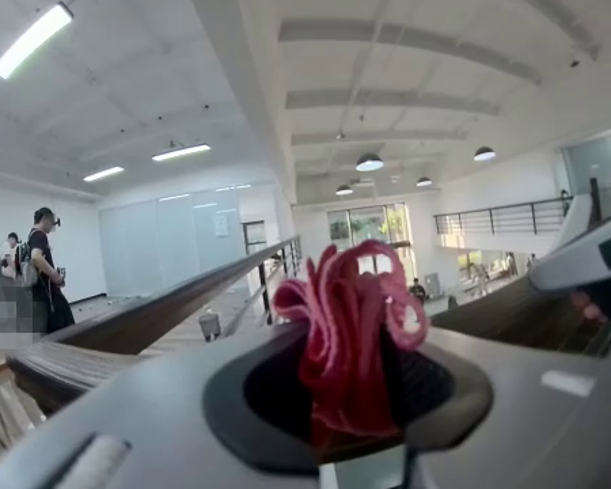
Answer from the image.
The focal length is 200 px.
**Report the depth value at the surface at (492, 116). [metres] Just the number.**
3.240

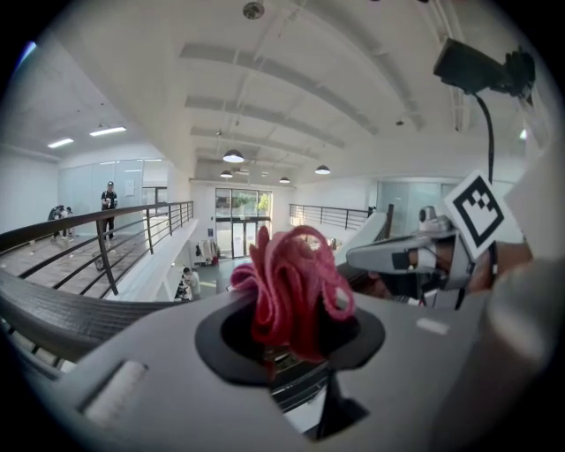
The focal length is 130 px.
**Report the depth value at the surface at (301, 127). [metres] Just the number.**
3.764

